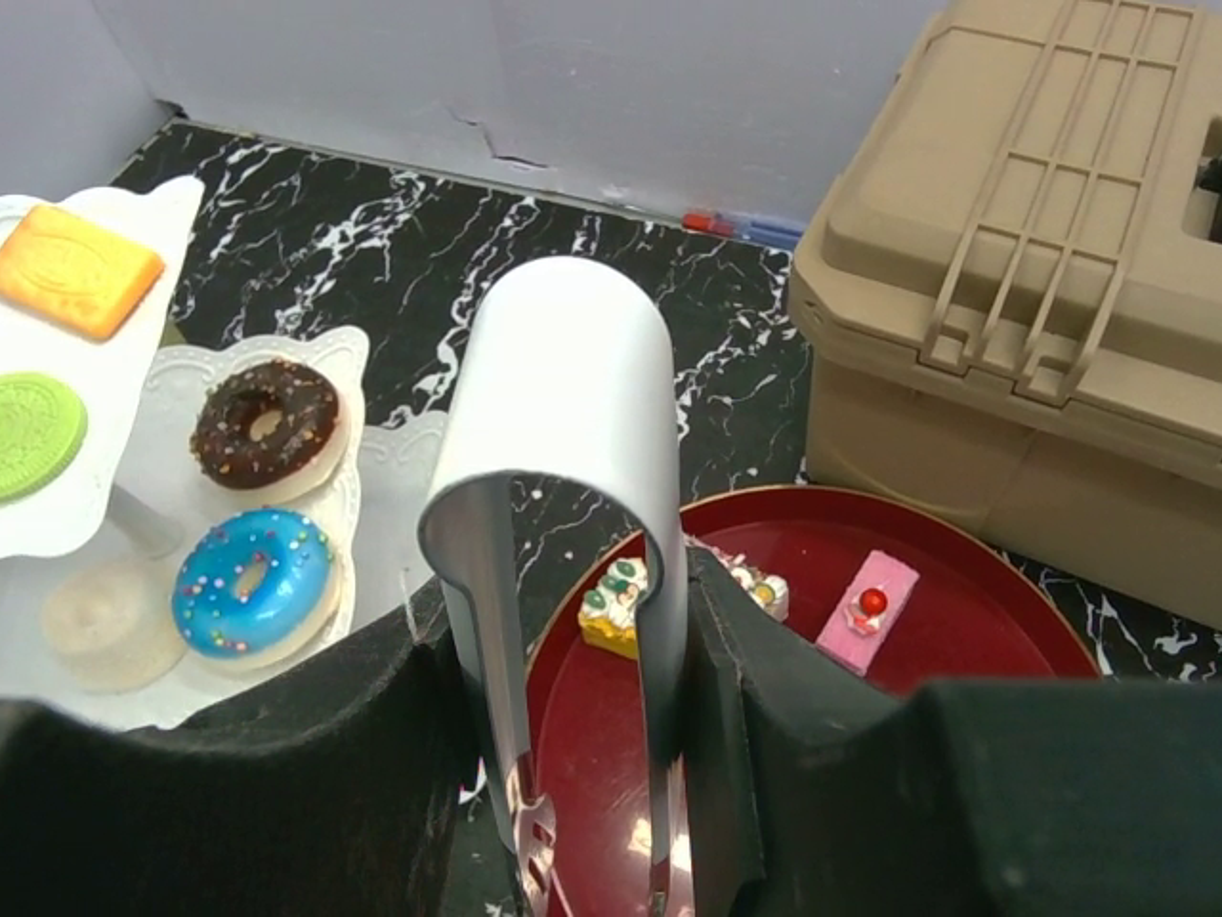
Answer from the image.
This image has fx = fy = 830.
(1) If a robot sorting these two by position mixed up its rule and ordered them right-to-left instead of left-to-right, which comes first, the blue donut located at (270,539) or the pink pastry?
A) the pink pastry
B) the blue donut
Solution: A) the pink pastry
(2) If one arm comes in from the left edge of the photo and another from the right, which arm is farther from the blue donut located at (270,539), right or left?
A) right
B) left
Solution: A) right
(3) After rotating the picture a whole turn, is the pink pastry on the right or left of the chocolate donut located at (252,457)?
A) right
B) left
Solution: A) right
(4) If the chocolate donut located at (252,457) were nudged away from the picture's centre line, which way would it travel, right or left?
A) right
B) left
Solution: B) left
